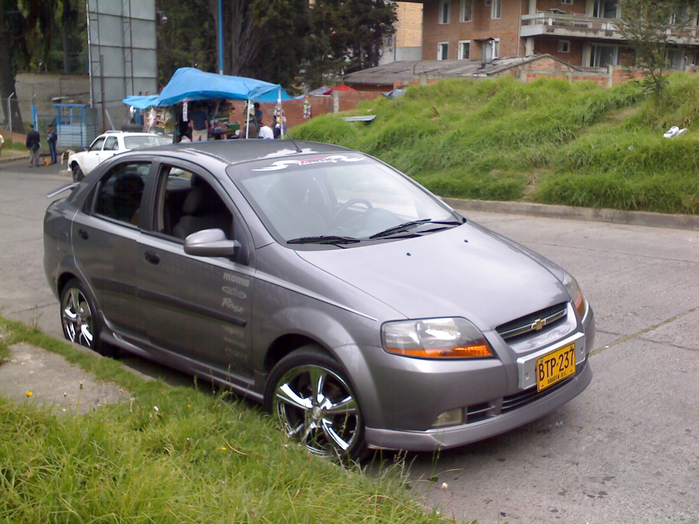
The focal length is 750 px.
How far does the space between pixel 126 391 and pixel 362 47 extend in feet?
180

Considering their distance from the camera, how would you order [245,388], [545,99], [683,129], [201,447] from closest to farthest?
[201,447] → [245,388] → [683,129] → [545,99]

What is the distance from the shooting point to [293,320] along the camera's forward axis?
383 cm

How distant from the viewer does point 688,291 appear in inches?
277

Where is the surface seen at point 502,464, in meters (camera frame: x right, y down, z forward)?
(0.78, 1.04, 3.82)

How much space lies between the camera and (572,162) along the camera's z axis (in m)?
13.1

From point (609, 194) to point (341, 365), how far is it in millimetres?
9174

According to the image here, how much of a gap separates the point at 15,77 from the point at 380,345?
45.0 metres

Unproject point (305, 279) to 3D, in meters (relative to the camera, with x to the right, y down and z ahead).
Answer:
(-0.23, 0.09, 3.88)

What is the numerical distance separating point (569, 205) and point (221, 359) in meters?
9.07

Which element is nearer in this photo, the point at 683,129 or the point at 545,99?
the point at 683,129

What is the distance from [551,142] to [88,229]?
10.9m

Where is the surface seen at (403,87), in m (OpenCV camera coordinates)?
(2.47, -8.01, 34.22)

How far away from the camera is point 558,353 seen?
383cm

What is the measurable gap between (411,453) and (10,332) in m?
3.35

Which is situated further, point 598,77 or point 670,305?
point 598,77

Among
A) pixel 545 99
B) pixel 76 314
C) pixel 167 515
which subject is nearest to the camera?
pixel 167 515

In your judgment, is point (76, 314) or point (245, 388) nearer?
point (245, 388)

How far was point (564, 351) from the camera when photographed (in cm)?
387

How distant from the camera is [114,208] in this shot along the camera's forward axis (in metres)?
5.36

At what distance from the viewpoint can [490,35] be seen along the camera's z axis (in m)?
48.0

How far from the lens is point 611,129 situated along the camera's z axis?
45.6ft

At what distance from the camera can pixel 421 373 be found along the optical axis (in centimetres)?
345
